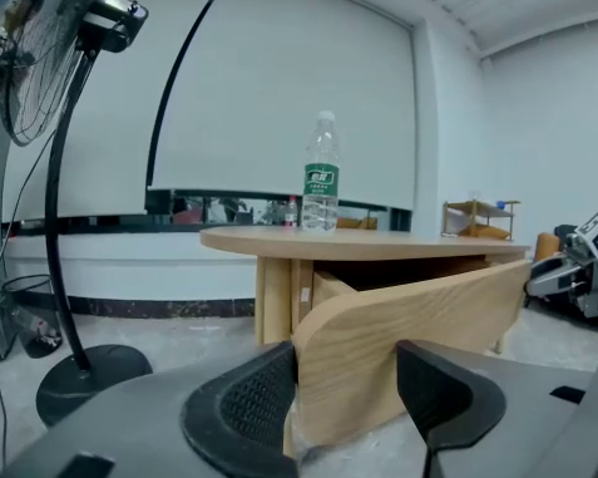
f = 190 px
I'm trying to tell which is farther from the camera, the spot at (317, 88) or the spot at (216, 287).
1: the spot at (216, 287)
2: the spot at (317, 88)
2
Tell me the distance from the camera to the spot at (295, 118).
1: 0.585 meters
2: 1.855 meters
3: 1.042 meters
3
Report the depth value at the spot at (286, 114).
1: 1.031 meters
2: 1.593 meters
1
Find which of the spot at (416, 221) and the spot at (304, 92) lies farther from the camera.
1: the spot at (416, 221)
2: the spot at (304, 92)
1
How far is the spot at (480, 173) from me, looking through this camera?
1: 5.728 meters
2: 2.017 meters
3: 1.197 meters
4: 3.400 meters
3
